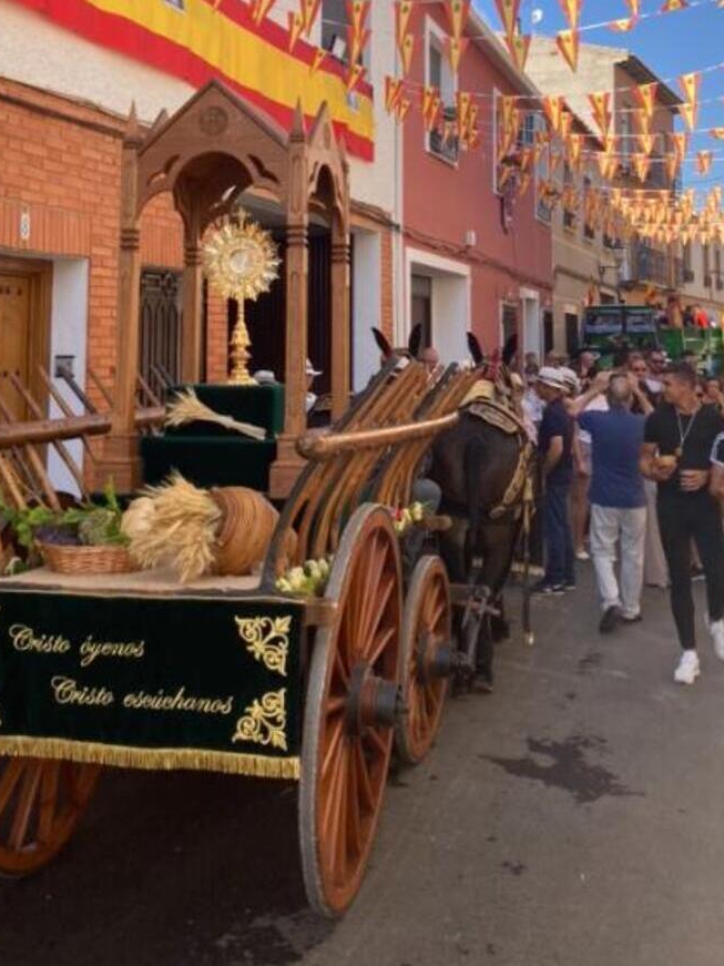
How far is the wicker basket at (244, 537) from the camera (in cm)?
336.5
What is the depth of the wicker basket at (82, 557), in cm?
348.6
